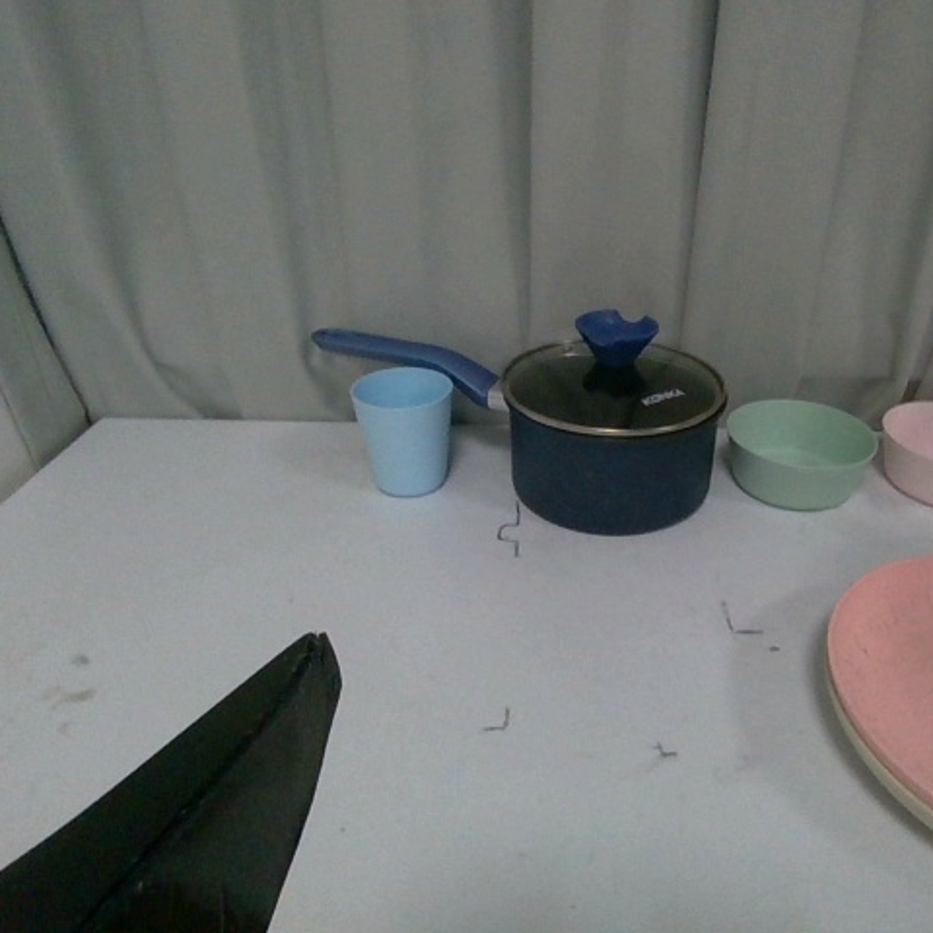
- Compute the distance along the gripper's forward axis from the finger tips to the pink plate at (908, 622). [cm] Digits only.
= 28.6
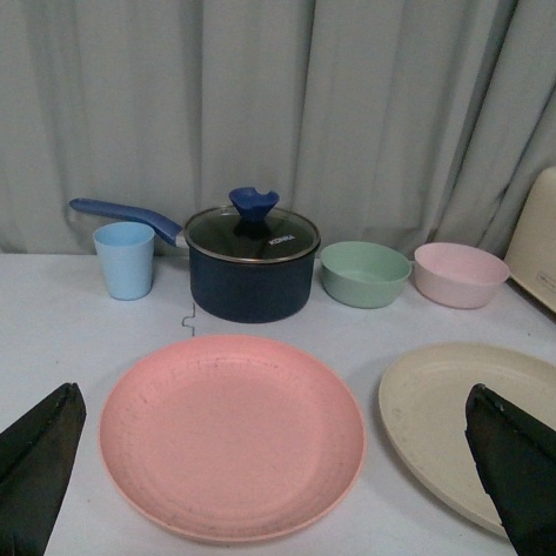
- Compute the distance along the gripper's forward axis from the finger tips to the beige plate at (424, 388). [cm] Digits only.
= 27.6
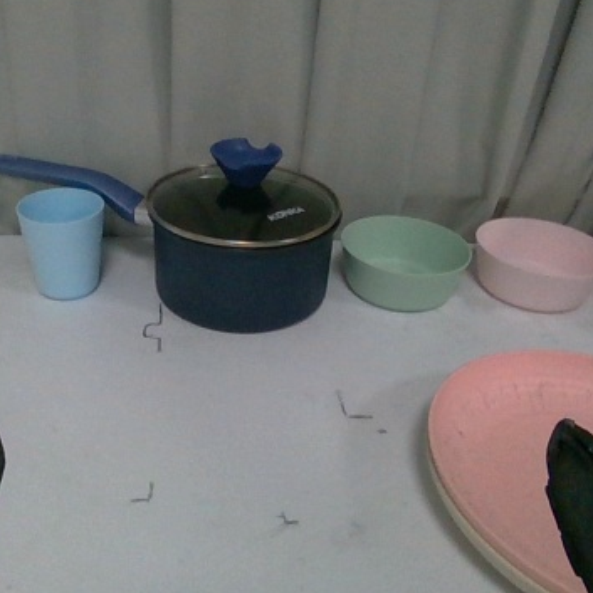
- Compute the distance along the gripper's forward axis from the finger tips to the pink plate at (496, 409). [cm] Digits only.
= 28.6
